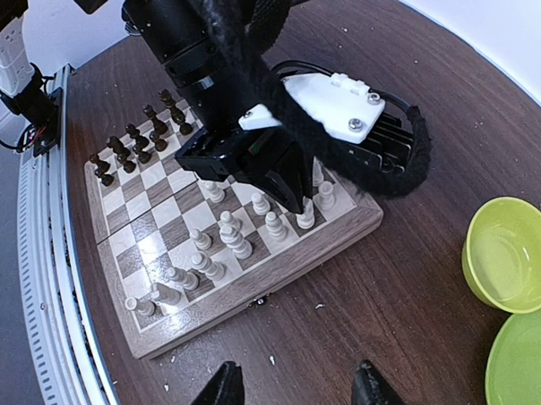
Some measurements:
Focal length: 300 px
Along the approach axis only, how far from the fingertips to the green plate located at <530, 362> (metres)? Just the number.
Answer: 0.076
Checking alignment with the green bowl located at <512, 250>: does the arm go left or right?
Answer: right
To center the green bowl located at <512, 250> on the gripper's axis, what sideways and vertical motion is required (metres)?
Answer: right by 0.232, down by 0.055
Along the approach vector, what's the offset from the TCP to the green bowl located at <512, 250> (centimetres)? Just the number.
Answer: 16.2
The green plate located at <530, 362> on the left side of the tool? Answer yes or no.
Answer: no
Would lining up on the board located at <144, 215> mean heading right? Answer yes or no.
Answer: no
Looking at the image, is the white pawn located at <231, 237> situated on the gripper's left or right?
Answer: left
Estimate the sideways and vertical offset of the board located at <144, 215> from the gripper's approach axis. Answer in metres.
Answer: left by 0.167, down by 0.042
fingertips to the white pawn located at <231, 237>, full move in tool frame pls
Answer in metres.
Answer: left by 0.056, down by 0.041, forward by 0.174
